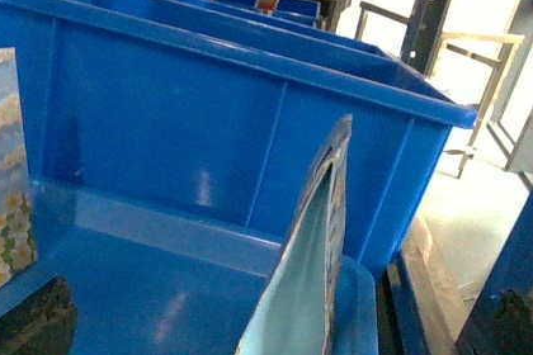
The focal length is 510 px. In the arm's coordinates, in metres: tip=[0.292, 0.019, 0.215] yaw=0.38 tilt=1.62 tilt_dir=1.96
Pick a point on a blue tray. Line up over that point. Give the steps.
Blue tray: pixel (168, 309)
Where the gripper would land: below the picture
Error right in the picture ~ -0.037 m
Error up in the picture ~ 0.196 m
Picture right, in the arm's axes = (cos(yaw), sin(yaw)) = (cos(0.38), sin(0.38)) = (0.929, 0.371)
Picture up, in the arm's axes = (-sin(yaw), cos(yaw)) = (-0.371, 0.929)
Move = error right * picture right + error up * picture up = -0.037 * (0.929, 0.371) + 0.196 * (-0.371, 0.929) = (-0.107, 0.168) m
Goal = tip + move = (0.292, 0.019) + (-0.107, 0.168) = (0.185, 0.187) m
Distance to move = sqrt((-0.107)**2 + 0.168**2) = 0.199 m
Lined up before the move (within 0.02 m)? 0.199 >= 0.02, so no
